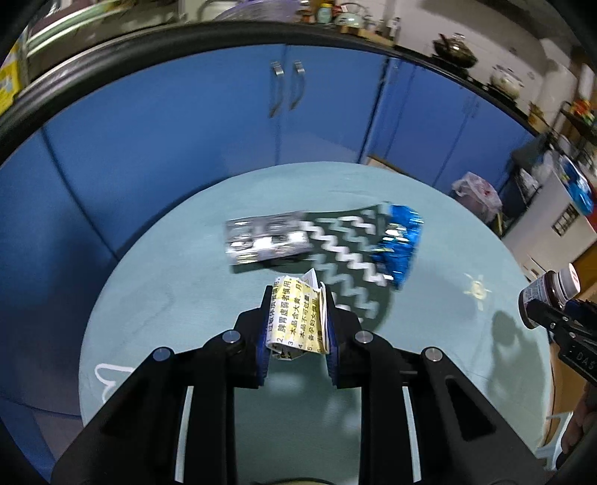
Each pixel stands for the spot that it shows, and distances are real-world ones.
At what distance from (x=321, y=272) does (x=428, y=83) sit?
1.354 metres

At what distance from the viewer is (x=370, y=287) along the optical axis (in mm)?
195

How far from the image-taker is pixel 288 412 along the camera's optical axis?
12.6 cm

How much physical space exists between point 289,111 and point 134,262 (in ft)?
1.291

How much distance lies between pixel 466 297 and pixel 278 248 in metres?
0.207

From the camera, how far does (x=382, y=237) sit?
0.220 metres

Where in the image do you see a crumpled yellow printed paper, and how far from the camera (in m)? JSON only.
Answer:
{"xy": [299, 315], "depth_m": 0.087}

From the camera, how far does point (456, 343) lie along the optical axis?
16.1 cm

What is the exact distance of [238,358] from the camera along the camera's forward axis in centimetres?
6.7

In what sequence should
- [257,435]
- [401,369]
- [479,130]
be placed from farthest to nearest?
[479,130] > [257,435] > [401,369]

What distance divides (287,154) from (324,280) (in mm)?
394

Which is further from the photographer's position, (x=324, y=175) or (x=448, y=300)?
(x=324, y=175)

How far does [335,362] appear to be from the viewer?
0.066m

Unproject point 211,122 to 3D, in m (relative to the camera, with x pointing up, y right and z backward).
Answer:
(0.165, -0.121, -0.277)

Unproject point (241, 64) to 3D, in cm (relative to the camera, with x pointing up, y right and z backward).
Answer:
(25.0, -8.1, -25.1)

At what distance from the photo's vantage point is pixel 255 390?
0.439 feet

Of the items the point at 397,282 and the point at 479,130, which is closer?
the point at 397,282

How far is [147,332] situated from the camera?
5.79 inches
